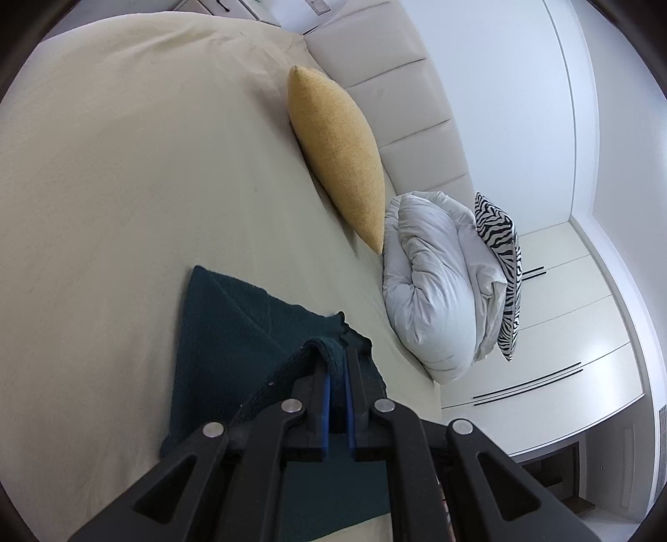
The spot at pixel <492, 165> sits 153.4 cm from the camera.
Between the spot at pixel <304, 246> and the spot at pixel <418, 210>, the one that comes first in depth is the spot at pixel <304, 246>.
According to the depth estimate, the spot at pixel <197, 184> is 20.3 cm from the camera.
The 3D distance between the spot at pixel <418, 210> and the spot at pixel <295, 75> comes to 55.8 cm.
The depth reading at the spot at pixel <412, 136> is 134.6 cm.
